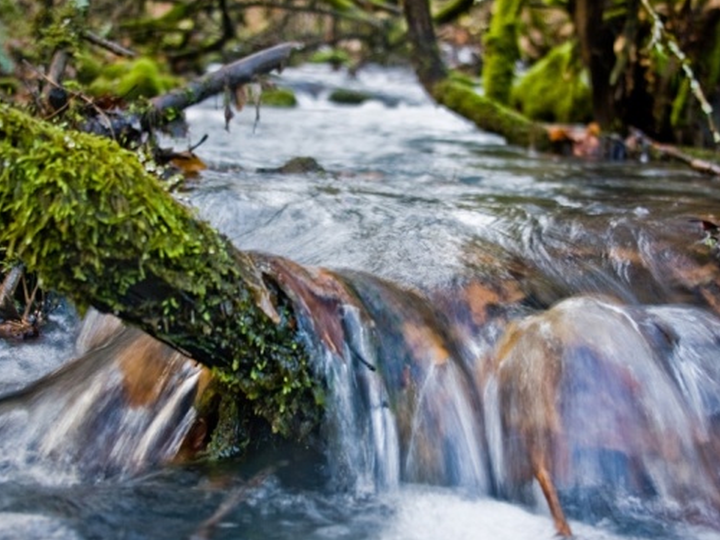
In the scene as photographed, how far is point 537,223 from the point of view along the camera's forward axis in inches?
175

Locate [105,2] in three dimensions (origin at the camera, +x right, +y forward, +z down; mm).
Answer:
(-2953, 10370, -3114)

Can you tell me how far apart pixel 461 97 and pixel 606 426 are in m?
5.73

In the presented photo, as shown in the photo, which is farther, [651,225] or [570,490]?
[651,225]

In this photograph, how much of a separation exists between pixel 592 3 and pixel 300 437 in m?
5.57

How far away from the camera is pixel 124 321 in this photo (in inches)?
83.8

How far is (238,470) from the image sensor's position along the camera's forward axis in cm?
256

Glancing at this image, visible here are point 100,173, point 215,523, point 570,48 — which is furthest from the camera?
point 570,48

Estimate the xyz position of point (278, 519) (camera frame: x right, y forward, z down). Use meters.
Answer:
(-0.22, 2.41, 0.68)

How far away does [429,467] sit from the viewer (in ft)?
8.78

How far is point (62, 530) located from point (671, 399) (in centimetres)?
188

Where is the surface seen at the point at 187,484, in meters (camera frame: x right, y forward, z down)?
(-0.49, 2.50, 0.61)

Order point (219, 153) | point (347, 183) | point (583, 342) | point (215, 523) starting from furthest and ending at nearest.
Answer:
point (219, 153), point (347, 183), point (583, 342), point (215, 523)

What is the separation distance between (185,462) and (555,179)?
4.07 metres

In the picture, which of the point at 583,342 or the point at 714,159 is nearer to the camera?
the point at 583,342

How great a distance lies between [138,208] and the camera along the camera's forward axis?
1.96m

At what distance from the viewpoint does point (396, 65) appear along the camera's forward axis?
1632 cm

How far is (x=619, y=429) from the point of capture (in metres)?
2.69

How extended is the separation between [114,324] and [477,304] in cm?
137

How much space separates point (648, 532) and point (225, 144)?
5295mm

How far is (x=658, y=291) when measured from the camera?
3.71m

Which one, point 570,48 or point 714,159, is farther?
point 570,48

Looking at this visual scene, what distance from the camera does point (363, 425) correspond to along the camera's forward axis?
8.72 ft
